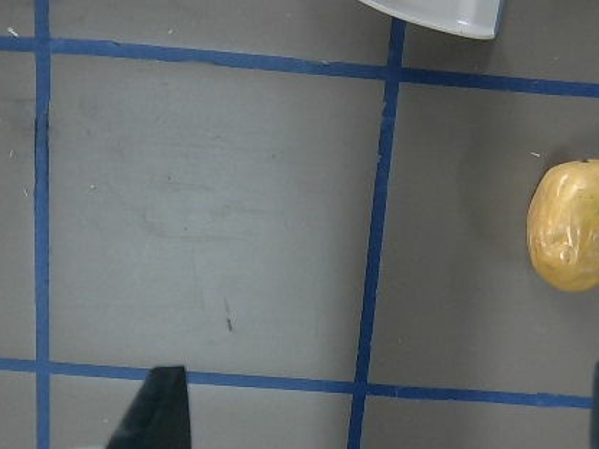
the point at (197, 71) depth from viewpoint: 18.3 inches
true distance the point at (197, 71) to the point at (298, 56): 2.7 inches
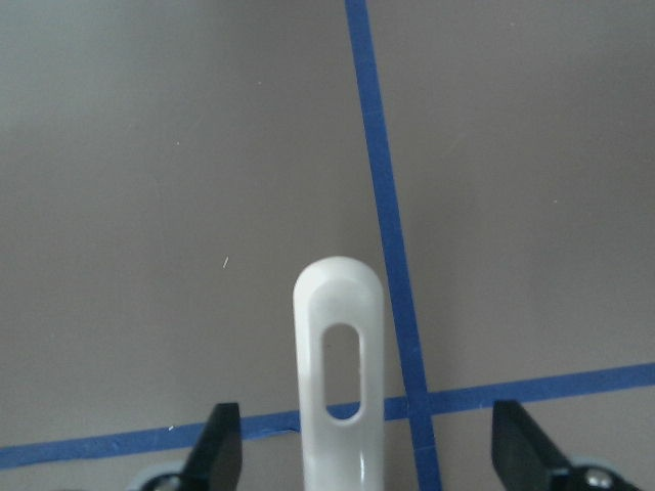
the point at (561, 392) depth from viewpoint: 8.2 inches
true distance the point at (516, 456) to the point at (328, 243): 4.6 inches
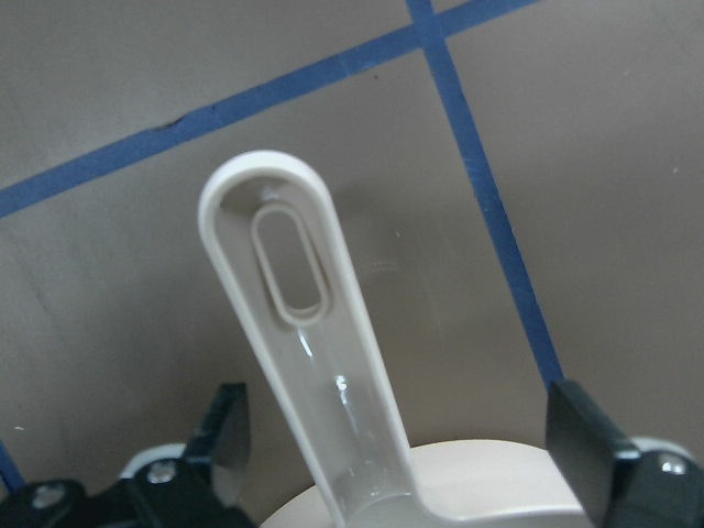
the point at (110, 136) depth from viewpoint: 8.1 inches
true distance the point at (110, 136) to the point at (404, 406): 6.6 inches
